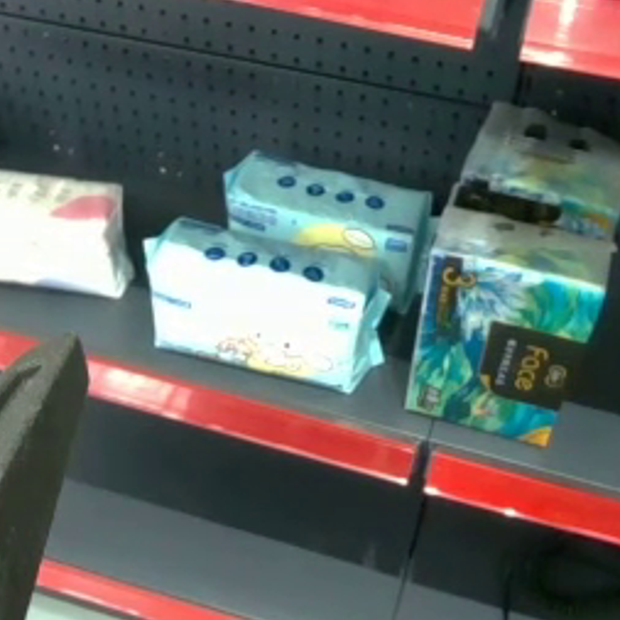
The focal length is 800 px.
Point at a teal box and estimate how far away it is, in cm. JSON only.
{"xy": [515, 273], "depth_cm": 58.8}
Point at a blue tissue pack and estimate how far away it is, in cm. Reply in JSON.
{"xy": [270, 305], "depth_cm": 69.8}
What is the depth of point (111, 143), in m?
0.911
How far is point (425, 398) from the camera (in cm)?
71.3
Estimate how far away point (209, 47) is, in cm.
79.4
